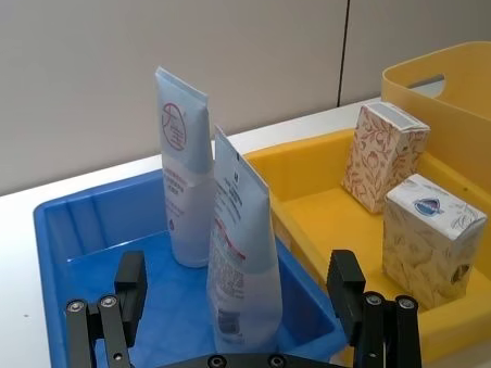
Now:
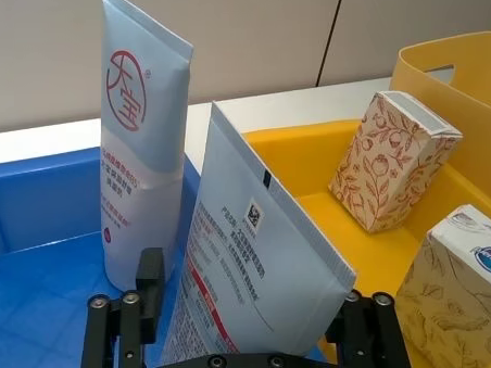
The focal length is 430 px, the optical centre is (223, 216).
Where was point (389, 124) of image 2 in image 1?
[374, 127]
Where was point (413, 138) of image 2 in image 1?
[391, 135]
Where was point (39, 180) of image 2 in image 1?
[125, 194]
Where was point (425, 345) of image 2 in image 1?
[409, 285]
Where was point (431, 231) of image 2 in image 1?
[387, 194]
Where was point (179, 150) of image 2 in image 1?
[210, 158]
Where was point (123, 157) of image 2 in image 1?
[176, 169]
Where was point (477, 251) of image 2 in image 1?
[416, 202]
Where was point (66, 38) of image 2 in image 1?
[135, 98]
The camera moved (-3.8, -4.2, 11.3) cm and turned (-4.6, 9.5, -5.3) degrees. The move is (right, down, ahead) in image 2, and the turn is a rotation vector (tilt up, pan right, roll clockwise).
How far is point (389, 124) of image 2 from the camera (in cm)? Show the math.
Match in image 1: (374, 127)
Lens distortion: small
Corrected for the turn = (374, 127) rotated by (4.6, -9.5, 5.3) degrees = (309, 106)
Disparity in x = 309 - 389 = -80 px
Pixels from centre = 309 - 223 = 86 px
Depth = (focal length * move right - pixels from centre * move ahead) / disparity = (430 * (-3.8) - 86 * 11.3) / (-80) = (-1634 - 971.8) / (-80) = -2605.8 / (-80) = 32.6 cm
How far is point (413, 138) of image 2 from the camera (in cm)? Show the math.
Match in image 1: (391, 135)
Lens distortion: small
Corrected for the turn = (391, 135) rotated by (4.6, -9.5, 5.3) degrees = (323, 116)
Disparity in x = 323 - 413 = -90 px
Pixels from centre = 323 - 223 = 100 px
Depth = (focal length * move right - pixels from centre * move ahead) / disparity = (430 * (-3.8) - 100 * 11.3) / (-90) = (-1634 - 1130) / (-90) = -2764 / (-90) = 30.7 cm
